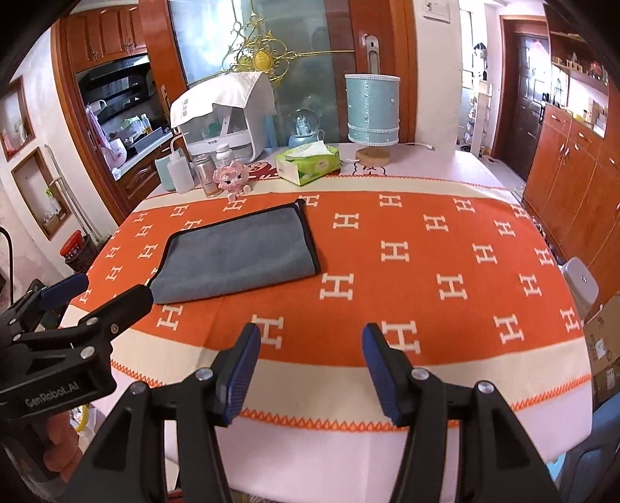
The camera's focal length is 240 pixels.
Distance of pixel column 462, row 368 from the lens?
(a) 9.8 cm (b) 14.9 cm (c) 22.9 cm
(c) 22.9 cm
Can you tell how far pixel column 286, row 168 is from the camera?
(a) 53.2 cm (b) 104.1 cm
(a) 53.2 cm
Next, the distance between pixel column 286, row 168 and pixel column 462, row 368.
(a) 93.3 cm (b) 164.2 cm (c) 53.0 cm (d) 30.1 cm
(c) 53.0 cm
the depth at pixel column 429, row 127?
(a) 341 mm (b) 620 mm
(b) 620 mm
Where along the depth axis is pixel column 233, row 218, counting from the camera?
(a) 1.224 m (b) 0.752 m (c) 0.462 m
(c) 0.462 m
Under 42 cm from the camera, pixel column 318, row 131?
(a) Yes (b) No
(b) No
